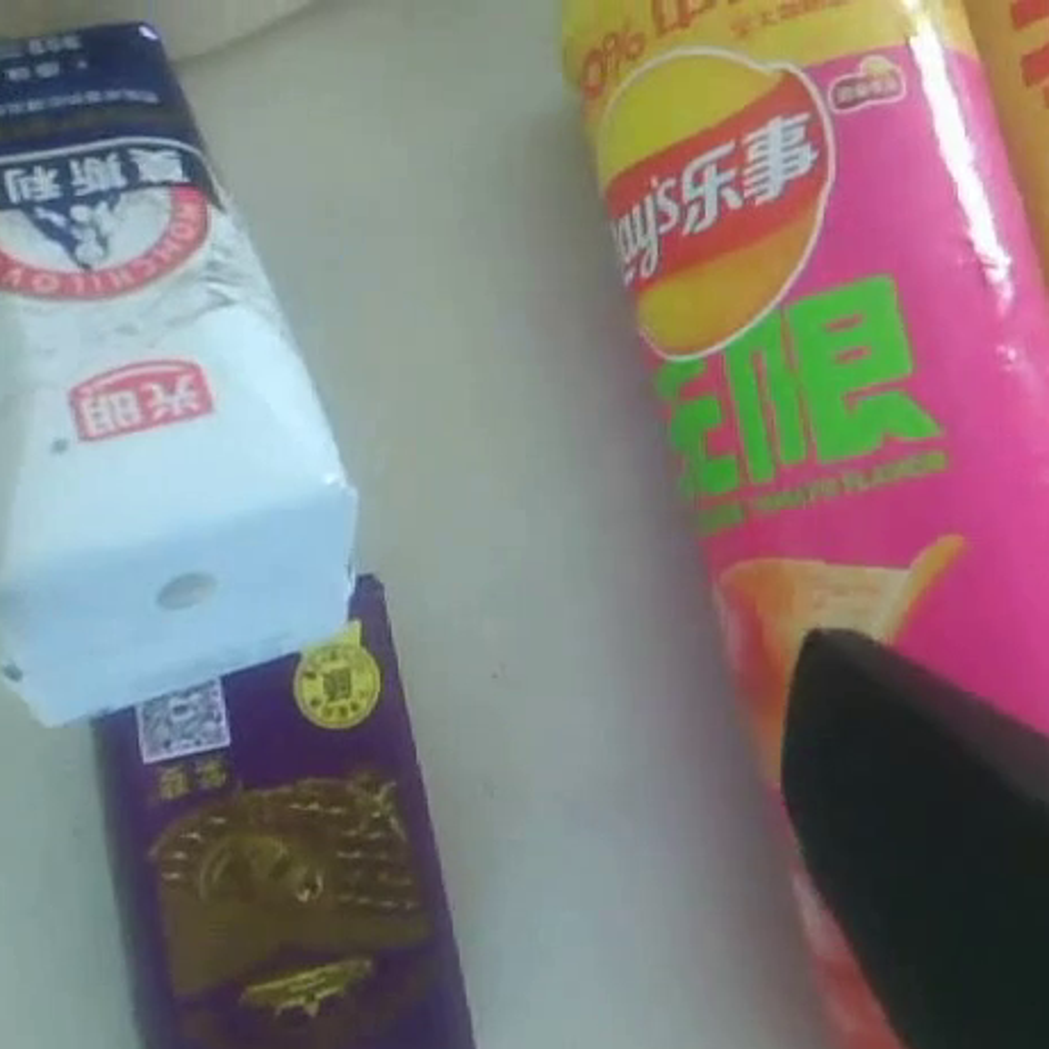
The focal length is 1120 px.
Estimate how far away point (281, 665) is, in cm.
16.9
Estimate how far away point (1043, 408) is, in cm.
16.8
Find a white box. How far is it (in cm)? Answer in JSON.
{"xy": [119, 387], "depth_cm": 13.6}
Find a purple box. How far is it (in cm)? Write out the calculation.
Position in the image: (290, 888)
Endpoints: (116, 887), (432, 831)
Size in pixels = sqrt((432 - 116)^2 + (887 - 831)^2) = 321 px
Actual size ≈ 4.7 cm
Depth = focal length * actual size / size in pixels = 1120 * 4.7 / 321 = 16.4 cm
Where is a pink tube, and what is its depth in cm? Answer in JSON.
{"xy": [813, 387], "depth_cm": 17.2}
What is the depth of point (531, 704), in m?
0.210
